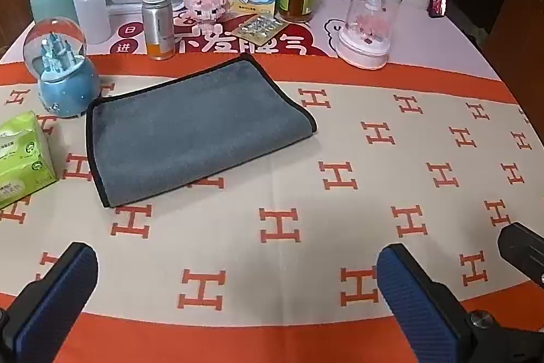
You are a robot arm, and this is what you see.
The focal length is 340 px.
Between the blue snow globe and the orange-and-cream cloth, the one lying at greater depth is the blue snow globe.
Comparing the green tissue pack and the can, the more distant object is the can.
Relative to the camera, the grey towel sits at a depth of 43.7 centimetres.
The estimated length of the grey towel is 29.2 centimetres.
